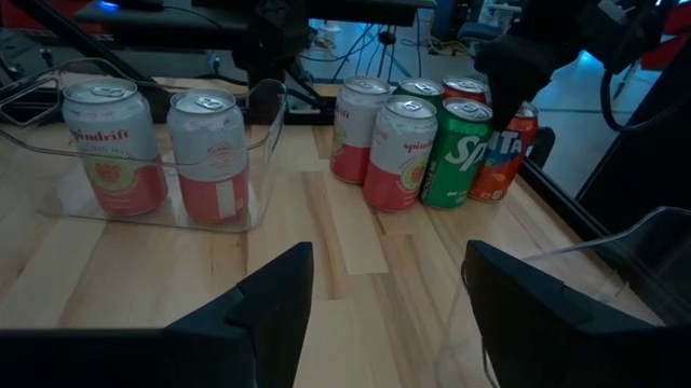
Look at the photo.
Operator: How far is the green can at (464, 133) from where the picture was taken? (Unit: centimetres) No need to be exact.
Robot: Somewhere near 36 cm.
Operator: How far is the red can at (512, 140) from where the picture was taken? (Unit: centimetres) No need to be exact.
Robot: Somewhere near 40 cm.
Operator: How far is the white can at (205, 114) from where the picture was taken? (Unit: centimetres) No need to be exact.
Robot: Somewhere near 29 cm.
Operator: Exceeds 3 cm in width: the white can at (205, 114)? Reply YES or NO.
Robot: YES
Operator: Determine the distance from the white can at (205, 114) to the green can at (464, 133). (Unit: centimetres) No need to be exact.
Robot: Best guess: 25 cm.
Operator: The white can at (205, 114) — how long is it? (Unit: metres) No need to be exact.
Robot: Looks like 0.13 m.
